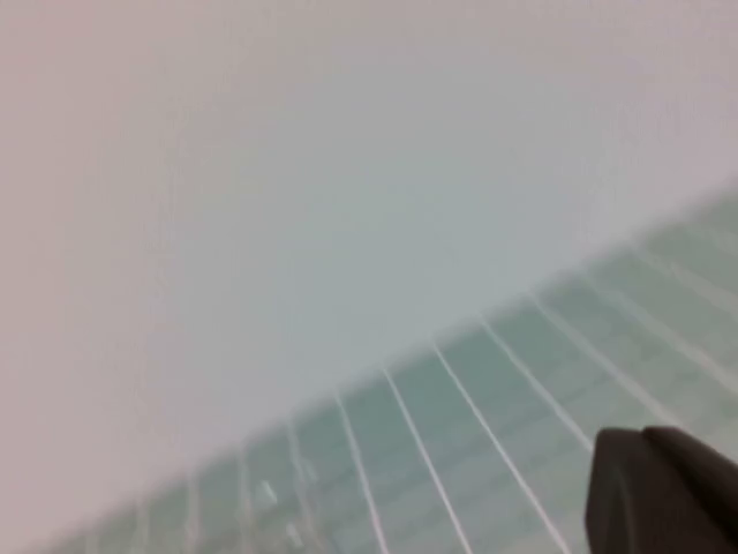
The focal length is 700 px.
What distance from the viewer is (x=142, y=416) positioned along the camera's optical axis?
0.582 meters

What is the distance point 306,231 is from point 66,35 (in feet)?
0.686

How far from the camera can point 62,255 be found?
0.513m

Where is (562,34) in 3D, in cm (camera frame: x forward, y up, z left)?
(52.5, 19.2, -14.5)

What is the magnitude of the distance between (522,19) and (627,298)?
0.238 metres

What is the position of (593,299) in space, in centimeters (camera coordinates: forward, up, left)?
(60.0, -0.6, -19.3)

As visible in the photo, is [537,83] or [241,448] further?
[241,448]

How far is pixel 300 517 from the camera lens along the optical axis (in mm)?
501

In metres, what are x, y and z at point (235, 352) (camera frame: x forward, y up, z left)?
(0.578, -0.050, 0.108)

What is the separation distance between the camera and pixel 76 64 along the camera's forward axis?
1.505ft

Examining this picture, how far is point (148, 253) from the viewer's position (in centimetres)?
52.6

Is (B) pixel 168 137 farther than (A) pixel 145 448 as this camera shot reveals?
No

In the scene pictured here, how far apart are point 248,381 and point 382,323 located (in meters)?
0.123

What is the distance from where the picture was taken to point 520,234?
1.935ft

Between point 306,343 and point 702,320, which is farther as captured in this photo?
point 306,343

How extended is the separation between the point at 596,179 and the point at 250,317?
12.13 inches

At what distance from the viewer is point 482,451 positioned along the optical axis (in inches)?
19.14

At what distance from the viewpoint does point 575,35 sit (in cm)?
52.8

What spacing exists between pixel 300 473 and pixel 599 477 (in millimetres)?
456

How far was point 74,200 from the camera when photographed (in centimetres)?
49.8

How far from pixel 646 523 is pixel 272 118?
0.454m
